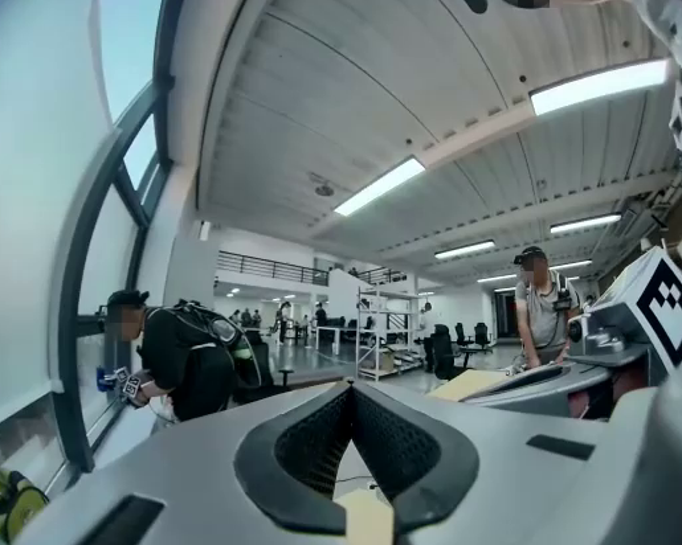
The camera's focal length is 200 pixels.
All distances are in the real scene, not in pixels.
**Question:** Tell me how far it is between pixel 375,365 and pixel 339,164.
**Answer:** Approximately 3.55 m.

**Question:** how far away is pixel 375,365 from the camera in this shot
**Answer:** Approximately 3.73 m.

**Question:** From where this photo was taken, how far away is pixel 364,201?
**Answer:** Approximately 2.16 m.

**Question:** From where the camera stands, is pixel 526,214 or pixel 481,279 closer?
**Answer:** Pixel 526,214.

